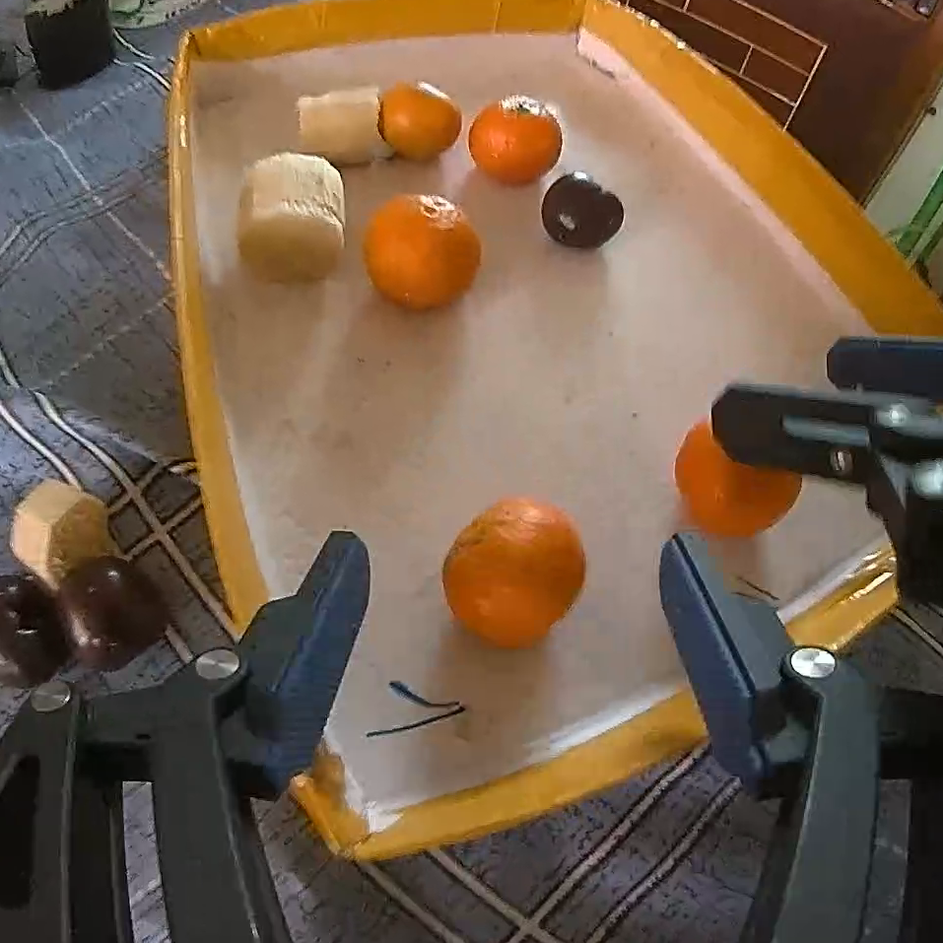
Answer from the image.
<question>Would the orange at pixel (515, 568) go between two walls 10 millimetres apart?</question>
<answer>no</answer>
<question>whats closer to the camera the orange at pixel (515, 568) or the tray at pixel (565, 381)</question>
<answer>orange</answer>
